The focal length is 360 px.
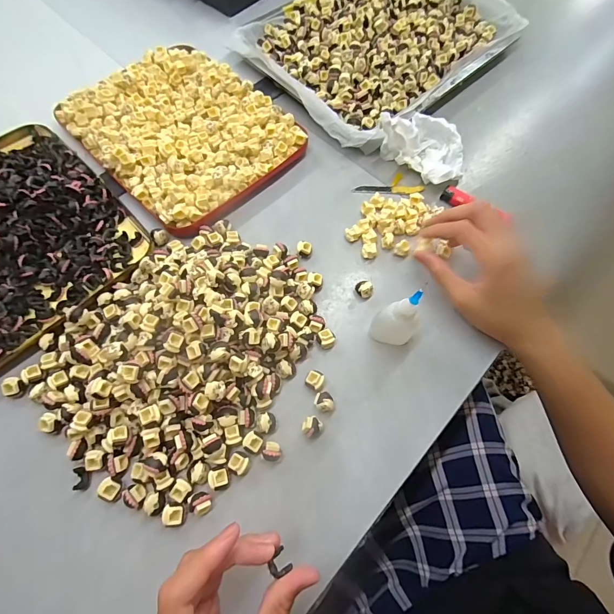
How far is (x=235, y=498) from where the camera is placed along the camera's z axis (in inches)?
11.32

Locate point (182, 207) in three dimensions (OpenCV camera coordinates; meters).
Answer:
(-0.122, -0.098, 0.346)

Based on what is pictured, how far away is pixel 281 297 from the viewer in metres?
0.341

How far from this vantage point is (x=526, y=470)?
672 mm

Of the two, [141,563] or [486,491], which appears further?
[486,491]

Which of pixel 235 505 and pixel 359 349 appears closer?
pixel 235 505

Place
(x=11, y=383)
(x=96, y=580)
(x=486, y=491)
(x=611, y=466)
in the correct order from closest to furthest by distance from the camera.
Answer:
(x=96, y=580) < (x=11, y=383) < (x=611, y=466) < (x=486, y=491)

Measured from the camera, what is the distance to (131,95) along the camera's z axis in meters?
0.405

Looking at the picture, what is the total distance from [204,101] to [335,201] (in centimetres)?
20.5

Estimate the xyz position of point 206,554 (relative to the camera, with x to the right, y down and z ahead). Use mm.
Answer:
(-55, 134, 200)

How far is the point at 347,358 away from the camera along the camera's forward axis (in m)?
0.333

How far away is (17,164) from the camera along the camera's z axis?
0.375 metres

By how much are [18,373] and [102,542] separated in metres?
0.153

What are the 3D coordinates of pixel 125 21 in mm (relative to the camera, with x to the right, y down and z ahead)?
(-274, -433, 522)

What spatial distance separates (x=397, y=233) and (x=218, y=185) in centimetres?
19.6

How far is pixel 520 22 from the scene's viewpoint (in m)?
0.501

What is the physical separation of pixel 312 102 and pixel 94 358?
1.183 feet

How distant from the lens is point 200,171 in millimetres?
392

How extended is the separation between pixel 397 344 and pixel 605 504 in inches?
9.13

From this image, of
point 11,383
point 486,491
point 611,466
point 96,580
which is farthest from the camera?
point 486,491

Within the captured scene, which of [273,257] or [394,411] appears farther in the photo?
[273,257]

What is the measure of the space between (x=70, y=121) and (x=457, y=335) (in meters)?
0.471

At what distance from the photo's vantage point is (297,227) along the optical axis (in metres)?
0.381
